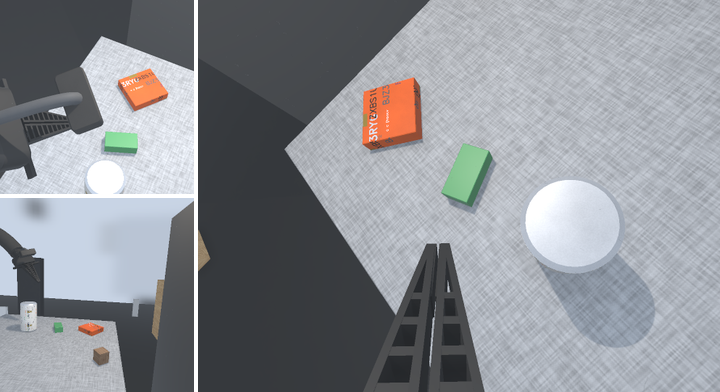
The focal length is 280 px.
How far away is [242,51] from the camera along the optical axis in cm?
53.5

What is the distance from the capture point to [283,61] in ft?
1.945

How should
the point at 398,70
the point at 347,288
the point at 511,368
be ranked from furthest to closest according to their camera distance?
the point at 347,288, the point at 398,70, the point at 511,368

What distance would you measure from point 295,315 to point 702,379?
1.424 metres

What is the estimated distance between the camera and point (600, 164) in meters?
0.308

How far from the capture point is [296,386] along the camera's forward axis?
1.166 metres

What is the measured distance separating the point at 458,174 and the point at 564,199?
156 mm

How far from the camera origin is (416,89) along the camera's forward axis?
388mm

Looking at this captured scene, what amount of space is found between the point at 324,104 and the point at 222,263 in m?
1.282

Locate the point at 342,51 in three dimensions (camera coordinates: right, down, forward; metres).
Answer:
(-0.271, -0.335, 0.659)

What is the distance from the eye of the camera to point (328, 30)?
0.609m

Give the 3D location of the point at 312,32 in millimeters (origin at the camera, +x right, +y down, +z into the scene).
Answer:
(-306, -341, 591)

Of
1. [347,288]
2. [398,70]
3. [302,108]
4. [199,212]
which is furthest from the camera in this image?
[199,212]

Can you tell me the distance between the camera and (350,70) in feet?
2.306

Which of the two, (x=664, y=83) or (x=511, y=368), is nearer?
(x=511, y=368)

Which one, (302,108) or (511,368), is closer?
(511,368)

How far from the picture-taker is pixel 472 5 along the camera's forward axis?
1.371 feet

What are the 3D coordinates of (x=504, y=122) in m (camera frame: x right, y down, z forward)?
(0.057, -0.092, 0.355)

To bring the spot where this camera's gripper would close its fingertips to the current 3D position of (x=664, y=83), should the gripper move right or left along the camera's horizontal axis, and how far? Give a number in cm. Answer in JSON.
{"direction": "right", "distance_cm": 23.4}

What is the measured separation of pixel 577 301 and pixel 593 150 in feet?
0.530

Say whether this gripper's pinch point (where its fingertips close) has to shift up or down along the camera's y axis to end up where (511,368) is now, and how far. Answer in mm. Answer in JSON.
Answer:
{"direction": "down", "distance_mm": 148}

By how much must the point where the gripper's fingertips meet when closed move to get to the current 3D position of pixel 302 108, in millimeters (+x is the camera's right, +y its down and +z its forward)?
(-371, -238, 570)

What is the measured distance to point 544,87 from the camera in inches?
13.80

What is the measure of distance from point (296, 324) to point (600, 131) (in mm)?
1416

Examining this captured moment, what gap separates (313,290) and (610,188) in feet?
4.342

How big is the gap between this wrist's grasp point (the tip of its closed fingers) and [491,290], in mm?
210
